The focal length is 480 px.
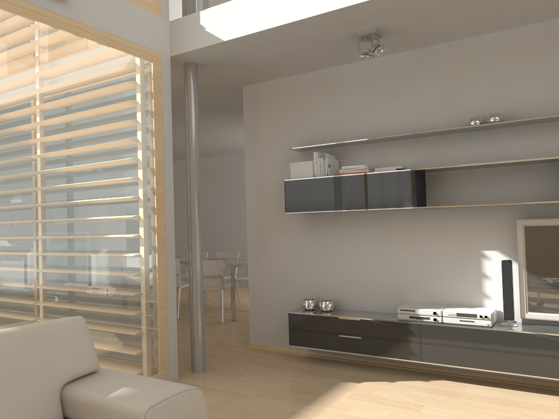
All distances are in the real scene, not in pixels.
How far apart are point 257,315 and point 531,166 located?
112 inches

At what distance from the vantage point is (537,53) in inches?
142

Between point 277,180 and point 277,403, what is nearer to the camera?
point 277,403

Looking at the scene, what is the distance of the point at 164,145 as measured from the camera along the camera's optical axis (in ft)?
13.1

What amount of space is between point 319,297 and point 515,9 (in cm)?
282

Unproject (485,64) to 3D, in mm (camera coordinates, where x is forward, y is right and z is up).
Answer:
(3803, 1614, 1138)

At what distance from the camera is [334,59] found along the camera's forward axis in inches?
169

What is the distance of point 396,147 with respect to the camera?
4.17m

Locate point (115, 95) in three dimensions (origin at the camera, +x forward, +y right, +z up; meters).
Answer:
(3.58, -1.21, 0.85)

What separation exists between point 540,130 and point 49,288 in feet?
11.8

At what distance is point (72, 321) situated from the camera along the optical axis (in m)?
2.33

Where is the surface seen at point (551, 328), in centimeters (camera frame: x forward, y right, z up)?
(345, 194, -85)

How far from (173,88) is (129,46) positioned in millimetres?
1311

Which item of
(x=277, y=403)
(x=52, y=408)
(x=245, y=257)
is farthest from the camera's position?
(x=245, y=257)

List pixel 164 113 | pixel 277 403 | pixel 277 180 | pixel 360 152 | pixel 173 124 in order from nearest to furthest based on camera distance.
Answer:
pixel 277 403, pixel 164 113, pixel 360 152, pixel 277 180, pixel 173 124

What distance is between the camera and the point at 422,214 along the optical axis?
405cm

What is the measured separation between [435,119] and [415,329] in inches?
67.4

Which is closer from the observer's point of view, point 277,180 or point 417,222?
point 417,222

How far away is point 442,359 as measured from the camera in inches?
144

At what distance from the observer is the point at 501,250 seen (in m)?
3.73

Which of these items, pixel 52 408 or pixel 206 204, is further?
pixel 206 204

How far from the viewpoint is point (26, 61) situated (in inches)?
118

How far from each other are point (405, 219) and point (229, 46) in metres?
2.05
